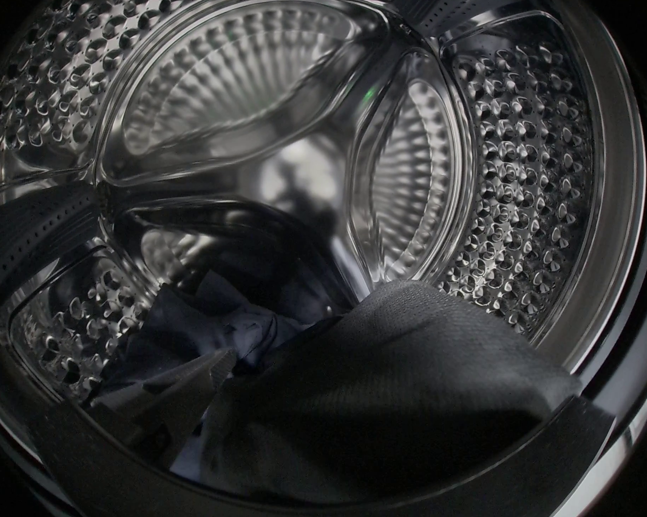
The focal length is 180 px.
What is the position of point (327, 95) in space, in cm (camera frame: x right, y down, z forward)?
(0.4, -14.8, 13.2)

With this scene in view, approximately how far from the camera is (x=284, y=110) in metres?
0.130

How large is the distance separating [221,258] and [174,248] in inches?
2.41

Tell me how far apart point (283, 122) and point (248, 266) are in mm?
176

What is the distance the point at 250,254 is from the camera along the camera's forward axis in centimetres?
23.3

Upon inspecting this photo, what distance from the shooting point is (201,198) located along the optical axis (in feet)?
0.534

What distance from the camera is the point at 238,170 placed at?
0.154 m

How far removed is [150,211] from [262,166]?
0.145 metres

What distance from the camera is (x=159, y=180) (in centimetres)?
14.2

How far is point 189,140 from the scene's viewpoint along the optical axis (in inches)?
5.04

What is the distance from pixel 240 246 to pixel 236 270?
0.033 m

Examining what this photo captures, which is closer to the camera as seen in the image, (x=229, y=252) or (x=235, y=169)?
(x=235, y=169)

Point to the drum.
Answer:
(529,162)

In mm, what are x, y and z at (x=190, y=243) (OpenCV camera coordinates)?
(-165, -19, 196)

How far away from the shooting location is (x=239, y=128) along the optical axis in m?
0.130

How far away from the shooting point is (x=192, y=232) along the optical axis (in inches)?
7.45

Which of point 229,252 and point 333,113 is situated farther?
point 229,252
